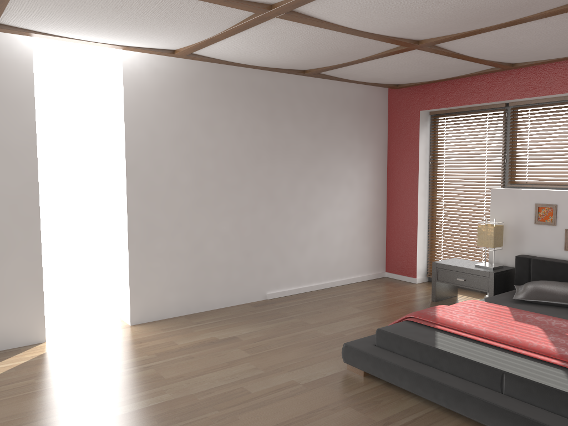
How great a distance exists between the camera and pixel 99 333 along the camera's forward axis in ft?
13.9

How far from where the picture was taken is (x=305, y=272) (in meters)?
5.65

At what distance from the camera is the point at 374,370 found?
321 cm

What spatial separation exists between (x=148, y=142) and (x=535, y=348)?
3.42 m

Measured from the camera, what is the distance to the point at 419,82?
5513 mm

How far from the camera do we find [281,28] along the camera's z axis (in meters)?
3.37

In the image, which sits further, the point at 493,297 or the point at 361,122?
the point at 361,122

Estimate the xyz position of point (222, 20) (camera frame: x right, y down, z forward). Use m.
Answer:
(-0.40, -1.25, 3.19)

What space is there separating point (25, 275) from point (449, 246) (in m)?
4.48

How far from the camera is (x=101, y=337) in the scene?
4.13 meters

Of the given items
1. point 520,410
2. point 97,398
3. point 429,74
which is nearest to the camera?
point 520,410

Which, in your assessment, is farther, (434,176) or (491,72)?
(434,176)

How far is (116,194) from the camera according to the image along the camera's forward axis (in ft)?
14.9

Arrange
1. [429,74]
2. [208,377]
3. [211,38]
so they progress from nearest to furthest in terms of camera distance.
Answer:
[208,377] < [211,38] < [429,74]

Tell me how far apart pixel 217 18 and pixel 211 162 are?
1858 mm

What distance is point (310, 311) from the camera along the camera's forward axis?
488 centimetres

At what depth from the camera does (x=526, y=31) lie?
3.41 m

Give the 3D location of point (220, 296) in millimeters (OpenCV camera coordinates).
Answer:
(-644, 847, 4990)

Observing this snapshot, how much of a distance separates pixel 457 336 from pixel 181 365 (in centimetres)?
192

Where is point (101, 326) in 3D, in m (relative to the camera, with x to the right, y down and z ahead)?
(-1.64, 1.02, 4.41)

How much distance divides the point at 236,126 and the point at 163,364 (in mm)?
2451

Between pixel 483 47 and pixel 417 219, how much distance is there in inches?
101

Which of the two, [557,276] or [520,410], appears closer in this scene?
[520,410]
